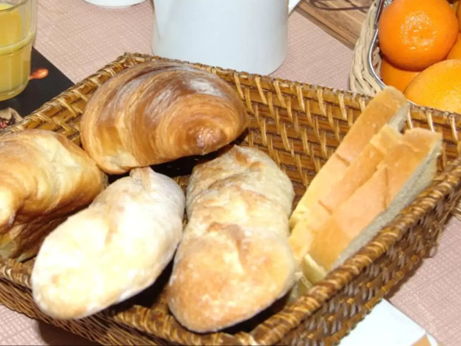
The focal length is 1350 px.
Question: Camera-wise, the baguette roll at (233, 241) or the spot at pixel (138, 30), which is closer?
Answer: The baguette roll at (233, 241).

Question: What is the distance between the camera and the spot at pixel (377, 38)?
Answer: 33.7 inches.

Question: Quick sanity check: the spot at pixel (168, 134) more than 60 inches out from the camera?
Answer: No.

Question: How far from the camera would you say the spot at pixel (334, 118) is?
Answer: 30.2 inches.

